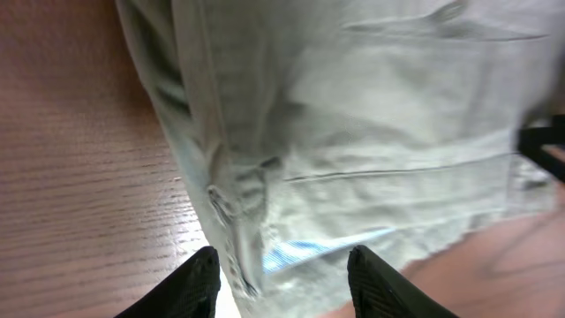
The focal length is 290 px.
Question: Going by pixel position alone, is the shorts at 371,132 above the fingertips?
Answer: Yes.

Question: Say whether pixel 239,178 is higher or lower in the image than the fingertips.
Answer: In the image, pixel 239,178 appears higher than the fingertips.

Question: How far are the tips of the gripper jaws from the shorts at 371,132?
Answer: 98 millimetres in a straight line.

